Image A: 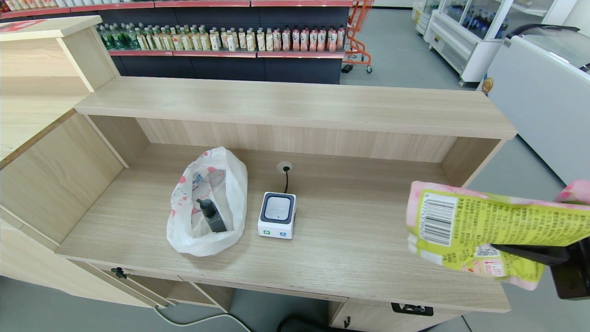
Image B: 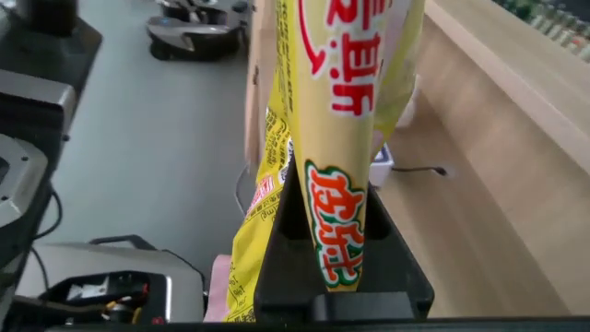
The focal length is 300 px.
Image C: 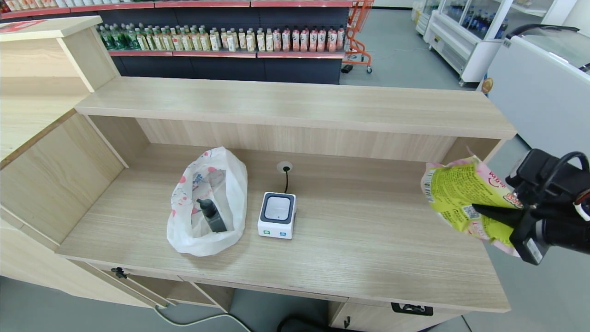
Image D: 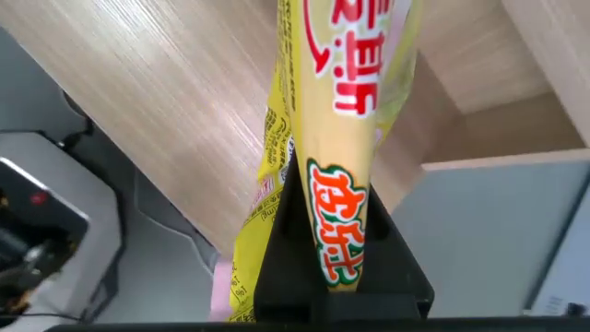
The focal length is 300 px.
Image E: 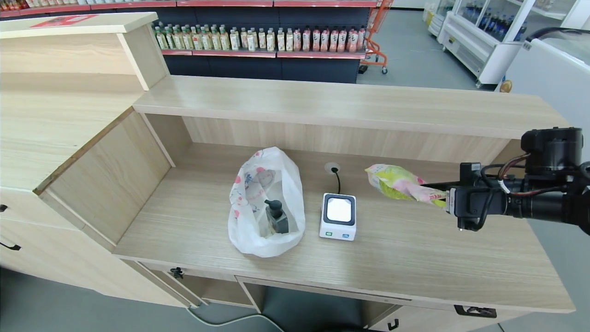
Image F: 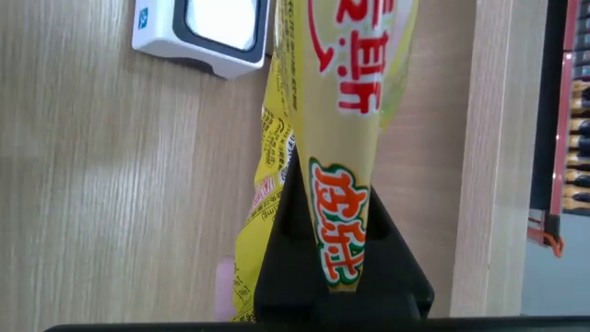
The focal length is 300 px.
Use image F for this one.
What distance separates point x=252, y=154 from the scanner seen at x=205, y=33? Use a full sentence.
The direct distance between point x=252, y=154 and the scanner seen at x=205, y=33 works out to 0.160 m.
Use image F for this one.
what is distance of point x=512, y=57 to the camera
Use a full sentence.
Measured from the camera, point x=512, y=57 is 0.249 m away.
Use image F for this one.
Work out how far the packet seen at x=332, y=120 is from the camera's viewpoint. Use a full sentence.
The camera's distance to the packet seen at x=332, y=120 comes out to 0.050 m.
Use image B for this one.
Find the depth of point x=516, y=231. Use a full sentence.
The camera depth at point x=516, y=231 is 0.544 m.
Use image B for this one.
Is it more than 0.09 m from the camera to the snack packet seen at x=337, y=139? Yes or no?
no
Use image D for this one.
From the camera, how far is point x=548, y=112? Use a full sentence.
Point x=548, y=112 appears at a camera distance of 0.377 m.
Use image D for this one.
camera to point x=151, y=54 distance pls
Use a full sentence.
Point x=151, y=54 sits 0.378 m from the camera.
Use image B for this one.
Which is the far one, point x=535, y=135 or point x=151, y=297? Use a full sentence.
Of point x=535, y=135 and point x=151, y=297, the more distant from the viewpoint is point x=151, y=297.
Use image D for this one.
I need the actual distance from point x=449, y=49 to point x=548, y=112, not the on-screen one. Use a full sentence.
Measured point to point, point x=449, y=49 and point x=548, y=112 are 0.165 m apart.
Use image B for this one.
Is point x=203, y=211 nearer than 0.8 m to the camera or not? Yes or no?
no
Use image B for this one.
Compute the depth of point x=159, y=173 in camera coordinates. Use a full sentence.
The depth of point x=159, y=173 is 1.405 m.
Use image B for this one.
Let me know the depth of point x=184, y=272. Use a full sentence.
Along the camera's viewing axis, point x=184, y=272 is 1.037 m out.
